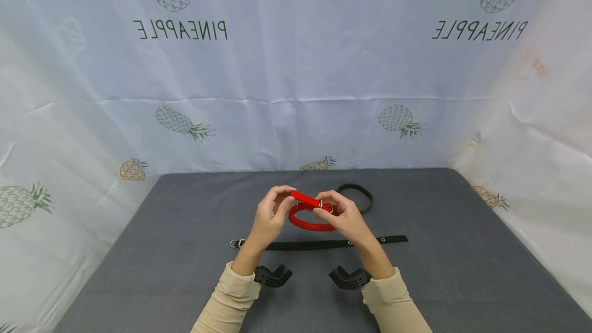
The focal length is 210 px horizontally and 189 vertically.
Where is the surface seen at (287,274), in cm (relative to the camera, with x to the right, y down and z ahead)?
(-1.6, 21.2, 37.5)

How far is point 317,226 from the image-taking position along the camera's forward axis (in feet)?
1.54

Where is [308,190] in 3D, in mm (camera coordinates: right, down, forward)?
(38, 83, 648)

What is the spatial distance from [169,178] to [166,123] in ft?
0.69

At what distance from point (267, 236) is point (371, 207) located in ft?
1.20

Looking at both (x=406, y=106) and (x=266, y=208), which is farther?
(x=406, y=106)

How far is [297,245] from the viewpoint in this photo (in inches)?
21.20

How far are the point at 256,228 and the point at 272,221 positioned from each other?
0.103ft

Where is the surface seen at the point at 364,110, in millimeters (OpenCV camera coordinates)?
(184, -169, 576)

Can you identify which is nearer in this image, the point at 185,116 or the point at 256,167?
the point at 185,116

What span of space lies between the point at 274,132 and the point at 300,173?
0.651ft

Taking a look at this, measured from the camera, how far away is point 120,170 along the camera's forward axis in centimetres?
71.1

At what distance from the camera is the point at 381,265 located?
1.122ft

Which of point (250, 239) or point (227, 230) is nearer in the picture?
point (250, 239)

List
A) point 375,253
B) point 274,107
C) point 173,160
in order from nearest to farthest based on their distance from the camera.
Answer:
point 375,253
point 274,107
point 173,160

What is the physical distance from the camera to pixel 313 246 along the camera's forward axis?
20.98 inches

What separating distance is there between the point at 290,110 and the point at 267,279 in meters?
0.42

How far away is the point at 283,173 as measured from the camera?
715 millimetres

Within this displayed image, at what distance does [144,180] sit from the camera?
752 millimetres

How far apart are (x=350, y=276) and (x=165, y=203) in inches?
21.76

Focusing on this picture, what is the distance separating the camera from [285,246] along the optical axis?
0.53 meters

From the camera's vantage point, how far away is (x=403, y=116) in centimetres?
59.0

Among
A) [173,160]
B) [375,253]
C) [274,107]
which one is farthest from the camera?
[173,160]
